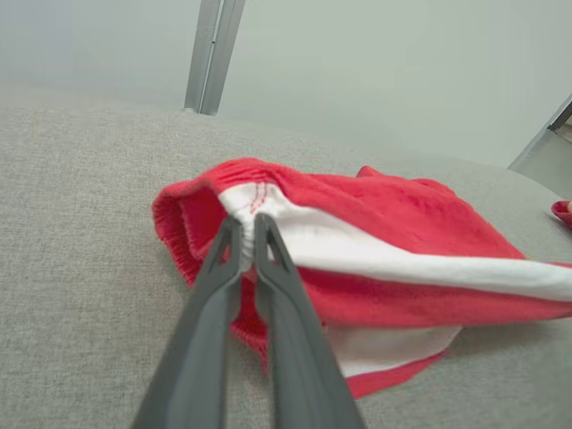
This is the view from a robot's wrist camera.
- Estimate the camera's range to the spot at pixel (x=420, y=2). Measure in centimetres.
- 65.2 centimetres.
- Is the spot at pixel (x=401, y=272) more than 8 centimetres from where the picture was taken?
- Yes.
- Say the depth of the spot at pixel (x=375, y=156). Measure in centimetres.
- 41.8 centimetres.
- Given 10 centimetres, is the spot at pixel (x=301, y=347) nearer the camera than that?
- Yes.
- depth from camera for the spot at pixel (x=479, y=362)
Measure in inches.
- 8.5 inches.
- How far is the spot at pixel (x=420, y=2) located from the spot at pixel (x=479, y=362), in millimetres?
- 691 millimetres.
